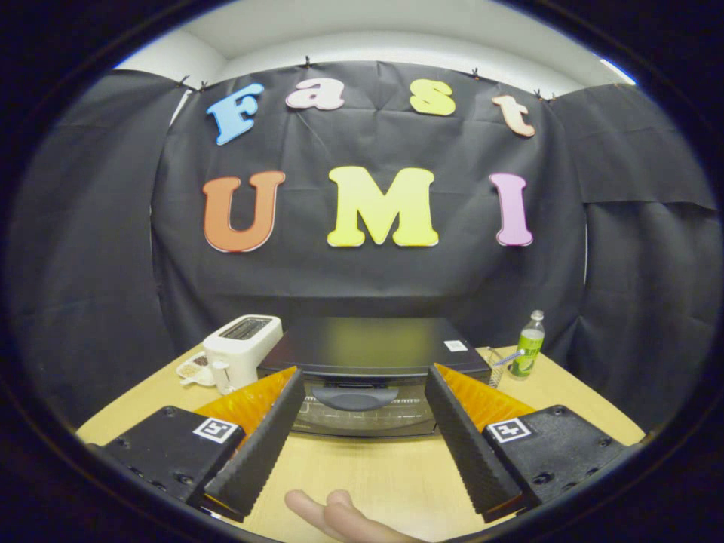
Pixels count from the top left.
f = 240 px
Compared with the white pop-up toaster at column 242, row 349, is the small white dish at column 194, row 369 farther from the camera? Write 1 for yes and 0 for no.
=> 1
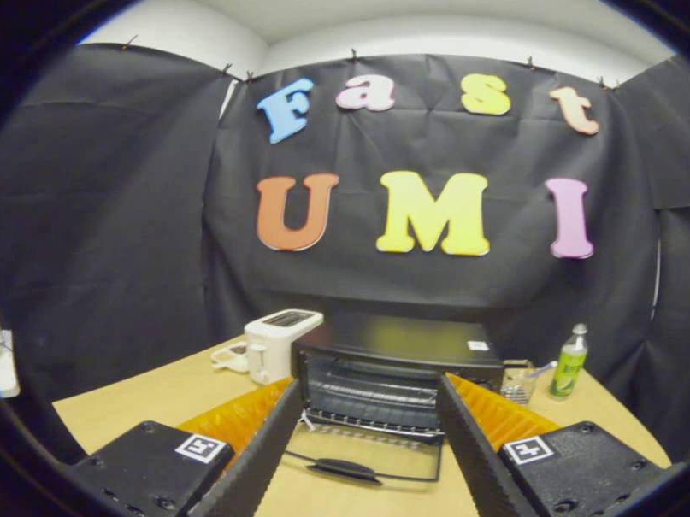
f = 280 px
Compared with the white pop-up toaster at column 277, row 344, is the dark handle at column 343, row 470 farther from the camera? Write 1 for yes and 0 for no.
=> 0
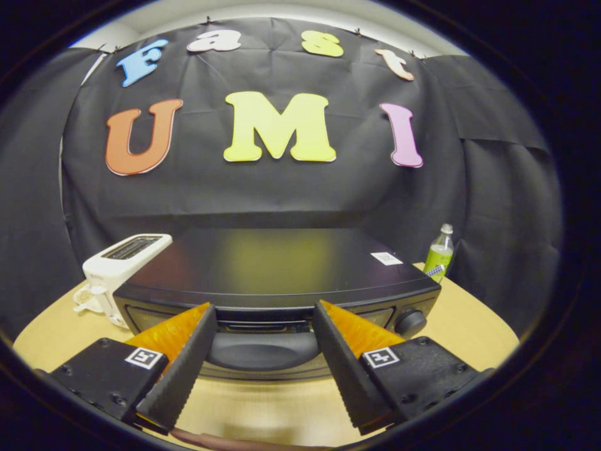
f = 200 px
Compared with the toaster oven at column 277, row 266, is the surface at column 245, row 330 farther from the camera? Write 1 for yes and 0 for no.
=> 0
